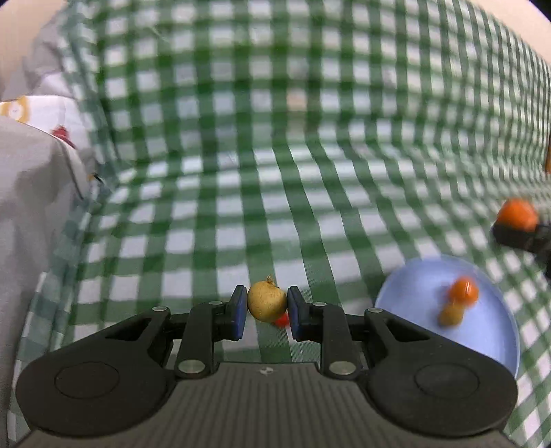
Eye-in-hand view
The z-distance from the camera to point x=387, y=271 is 26.9 centimetres.
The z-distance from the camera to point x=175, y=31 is 29.4 centimetres.
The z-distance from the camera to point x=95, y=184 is 34.8 centimetres.
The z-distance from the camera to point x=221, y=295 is 25.0 centimetres.
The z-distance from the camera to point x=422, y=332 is 7.3 centimetres.
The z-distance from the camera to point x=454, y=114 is 42.7 centimetres.
